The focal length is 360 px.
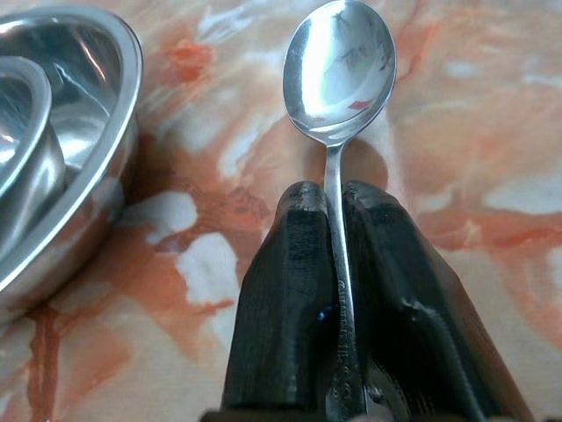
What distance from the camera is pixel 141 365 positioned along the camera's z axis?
0.104m

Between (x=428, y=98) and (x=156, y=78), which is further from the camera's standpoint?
(x=156, y=78)

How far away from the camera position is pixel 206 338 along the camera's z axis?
10.3 cm

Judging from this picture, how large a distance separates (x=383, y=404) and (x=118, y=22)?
0.163m

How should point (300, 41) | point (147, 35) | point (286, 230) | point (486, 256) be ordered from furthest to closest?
point (147, 35) → point (300, 41) → point (486, 256) → point (286, 230)

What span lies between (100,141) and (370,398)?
3.82 inches

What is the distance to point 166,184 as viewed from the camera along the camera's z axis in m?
0.144

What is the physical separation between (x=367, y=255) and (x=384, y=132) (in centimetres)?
7.6

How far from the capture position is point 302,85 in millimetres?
130

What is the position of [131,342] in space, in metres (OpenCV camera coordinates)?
(-0.046, 0.042, 0.109)

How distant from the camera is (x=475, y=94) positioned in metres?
0.131

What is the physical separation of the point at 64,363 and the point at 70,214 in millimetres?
51

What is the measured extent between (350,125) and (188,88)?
0.317 feet

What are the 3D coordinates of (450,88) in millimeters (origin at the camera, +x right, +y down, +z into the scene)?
(65, -45, 135)

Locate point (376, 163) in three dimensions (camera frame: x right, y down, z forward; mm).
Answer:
(34, -15, 125)

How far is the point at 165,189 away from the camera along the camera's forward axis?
142mm

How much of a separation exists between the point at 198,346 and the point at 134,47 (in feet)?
0.361

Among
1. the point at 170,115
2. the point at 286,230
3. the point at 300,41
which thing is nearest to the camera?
the point at 286,230

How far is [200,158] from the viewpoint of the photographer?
147 mm

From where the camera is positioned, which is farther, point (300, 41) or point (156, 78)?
point (156, 78)

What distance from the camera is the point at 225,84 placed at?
17.3cm

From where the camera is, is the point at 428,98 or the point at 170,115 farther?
the point at 170,115

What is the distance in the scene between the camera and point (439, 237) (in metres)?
0.105
